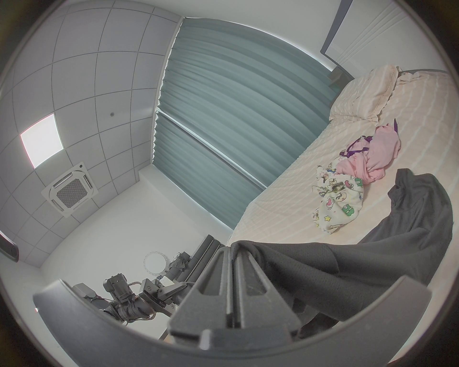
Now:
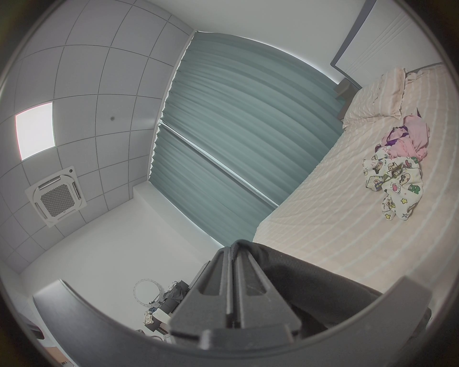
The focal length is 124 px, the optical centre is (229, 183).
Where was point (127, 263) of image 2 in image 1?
[138, 239]
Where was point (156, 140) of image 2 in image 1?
[155, 127]
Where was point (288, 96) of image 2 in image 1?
[278, 83]
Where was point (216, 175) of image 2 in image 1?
[212, 159]
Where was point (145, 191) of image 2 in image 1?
[150, 174]
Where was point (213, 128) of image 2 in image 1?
[206, 116]
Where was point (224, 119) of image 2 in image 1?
[216, 107]
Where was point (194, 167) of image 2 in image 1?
[192, 151]
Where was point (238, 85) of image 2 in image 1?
[228, 73]
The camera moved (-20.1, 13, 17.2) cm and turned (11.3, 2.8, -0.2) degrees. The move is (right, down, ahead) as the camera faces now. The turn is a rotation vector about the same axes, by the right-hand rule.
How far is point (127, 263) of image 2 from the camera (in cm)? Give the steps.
Same point in image 1: (138, 239)
Lens distortion: too large to triangulate
Estimated depth ≈ 166.9 cm
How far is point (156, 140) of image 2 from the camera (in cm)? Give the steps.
Same point in image 1: (155, 127)
Lens distortion: too large to triangulate
Estimated depth ≈ 230.2 cm
